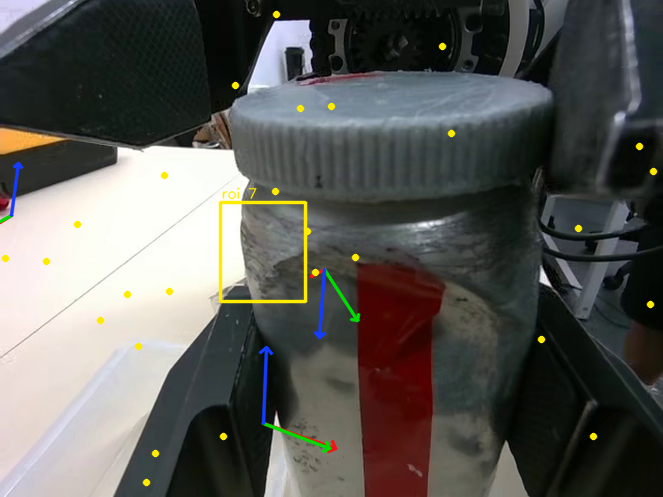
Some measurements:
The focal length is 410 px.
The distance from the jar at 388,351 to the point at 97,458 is 22 cm.
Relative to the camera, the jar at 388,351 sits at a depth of 6 cm.
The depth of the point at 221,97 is 11 cm.
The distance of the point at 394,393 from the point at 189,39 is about 8 cm.
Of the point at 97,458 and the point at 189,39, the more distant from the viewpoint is the point at 97,458.
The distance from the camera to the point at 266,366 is 7 cm.
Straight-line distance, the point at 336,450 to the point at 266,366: 2 cm.
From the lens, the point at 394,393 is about 6 cm away.
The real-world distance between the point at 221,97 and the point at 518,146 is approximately 8 cm.
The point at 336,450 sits 7 cm from the camera.
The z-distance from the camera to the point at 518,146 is 5 cm.
